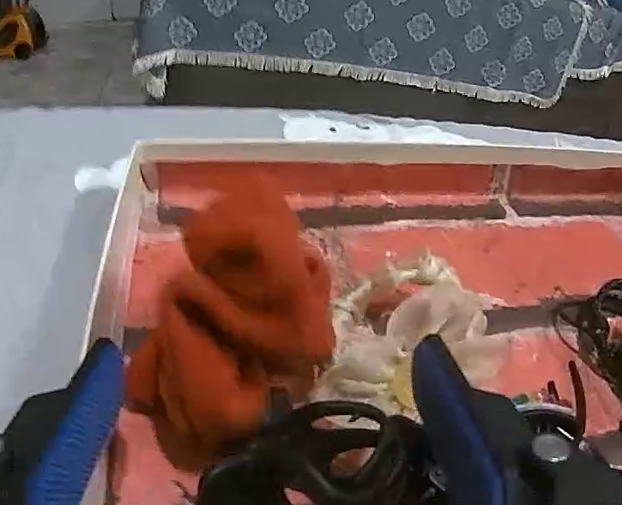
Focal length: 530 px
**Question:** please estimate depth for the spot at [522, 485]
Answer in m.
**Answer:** 0.07 m

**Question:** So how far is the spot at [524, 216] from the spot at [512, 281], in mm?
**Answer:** 64 mm

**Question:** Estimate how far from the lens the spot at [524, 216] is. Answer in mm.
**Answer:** 294 mm

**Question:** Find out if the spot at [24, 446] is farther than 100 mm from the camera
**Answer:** no

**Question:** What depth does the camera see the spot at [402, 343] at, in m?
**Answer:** 0.17 m

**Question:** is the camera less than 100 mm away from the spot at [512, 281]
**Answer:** no

